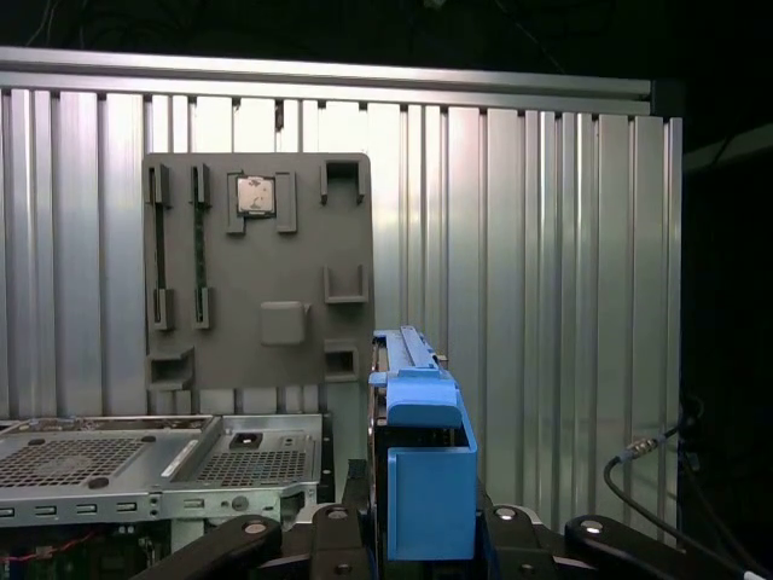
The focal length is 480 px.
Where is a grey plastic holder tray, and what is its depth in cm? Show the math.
Location: (259, 241)
Opposite edges: (257, 154), (261, 387)
Size in the image = sqrt((261 - 257)^2 + (387 - 154)^2) = 233 px
Physical size: about 21.8 cm
Depth = focal length * physical size / size in the image = 480 * 21.8 / 233 = 44.9 cm
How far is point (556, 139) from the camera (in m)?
0.486
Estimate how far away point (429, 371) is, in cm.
12.2
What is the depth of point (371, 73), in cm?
45.9
